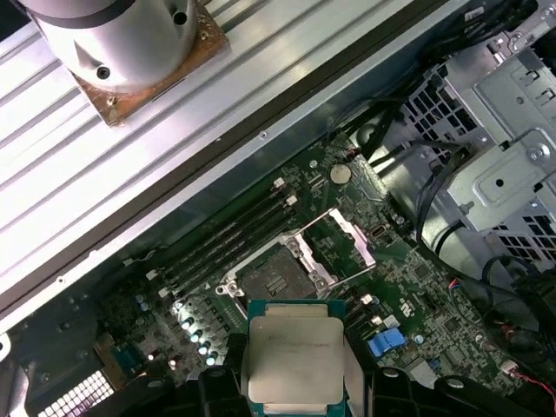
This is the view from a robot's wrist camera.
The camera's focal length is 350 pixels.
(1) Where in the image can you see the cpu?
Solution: <295, 356>
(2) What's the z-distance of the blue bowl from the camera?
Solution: Not in the image.
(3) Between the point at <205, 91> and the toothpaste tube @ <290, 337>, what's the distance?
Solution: Not in this picture.
